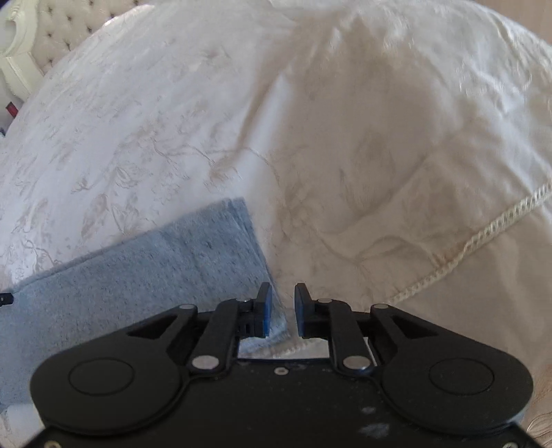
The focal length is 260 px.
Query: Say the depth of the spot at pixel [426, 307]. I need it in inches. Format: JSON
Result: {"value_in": 5.2}
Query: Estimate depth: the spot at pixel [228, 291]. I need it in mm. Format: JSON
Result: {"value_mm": 212}
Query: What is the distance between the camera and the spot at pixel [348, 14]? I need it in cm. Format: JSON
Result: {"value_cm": 21.6}
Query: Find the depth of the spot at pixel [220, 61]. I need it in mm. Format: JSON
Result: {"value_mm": 359}
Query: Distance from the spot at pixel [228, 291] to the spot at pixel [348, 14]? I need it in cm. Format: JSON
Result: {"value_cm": 33.2}
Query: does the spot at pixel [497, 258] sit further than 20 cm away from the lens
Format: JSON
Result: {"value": false}
